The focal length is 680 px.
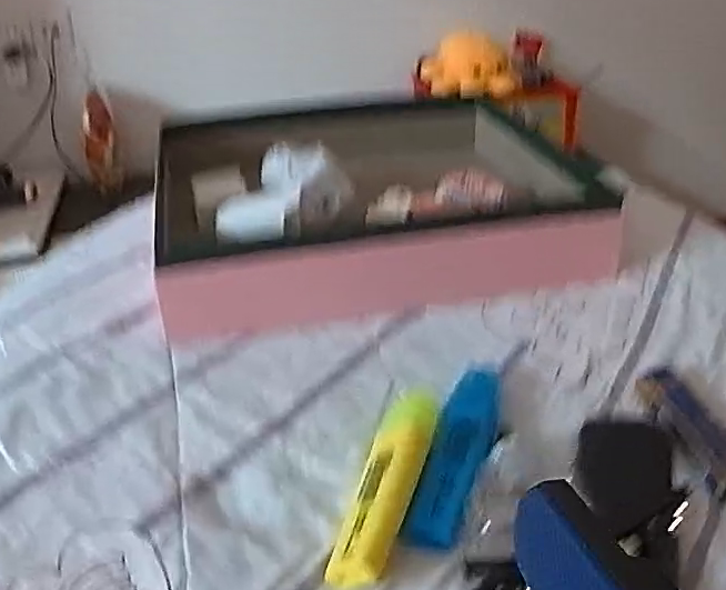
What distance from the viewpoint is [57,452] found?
28.4 cm

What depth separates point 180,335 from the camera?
36.2 cm

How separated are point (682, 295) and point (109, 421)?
34.1 cm

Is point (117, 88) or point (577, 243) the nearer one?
point (577, 243)

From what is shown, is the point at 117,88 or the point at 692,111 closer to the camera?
the point at 117,88

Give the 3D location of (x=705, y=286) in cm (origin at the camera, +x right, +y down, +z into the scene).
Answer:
(22.6, -0.5, 40.8)

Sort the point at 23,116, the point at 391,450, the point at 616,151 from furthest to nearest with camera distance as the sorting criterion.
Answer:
the point at 616,151 > the point at 23,116 > the point at 391,450

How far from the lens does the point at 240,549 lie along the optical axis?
0.246 m

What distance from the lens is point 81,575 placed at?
228mm

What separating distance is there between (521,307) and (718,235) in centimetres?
19.9

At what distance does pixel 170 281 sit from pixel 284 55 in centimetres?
117.2

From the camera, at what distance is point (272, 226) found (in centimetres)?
39.4

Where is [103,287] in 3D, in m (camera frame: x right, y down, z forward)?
(-0.164, -0.005, 0.412)

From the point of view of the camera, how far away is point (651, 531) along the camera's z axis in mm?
221

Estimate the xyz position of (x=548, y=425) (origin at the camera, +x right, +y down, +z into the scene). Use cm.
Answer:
(8.8, 5.9, 30.8)

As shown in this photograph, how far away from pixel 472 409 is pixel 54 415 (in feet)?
0.650

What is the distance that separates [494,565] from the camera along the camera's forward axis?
0.230 meters

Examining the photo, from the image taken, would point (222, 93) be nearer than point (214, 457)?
No

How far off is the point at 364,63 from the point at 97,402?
1279mm

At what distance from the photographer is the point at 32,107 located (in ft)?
4.213

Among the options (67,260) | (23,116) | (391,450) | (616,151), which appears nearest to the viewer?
(391,450)

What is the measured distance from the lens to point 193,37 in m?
1.328

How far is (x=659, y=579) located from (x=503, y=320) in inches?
11.90
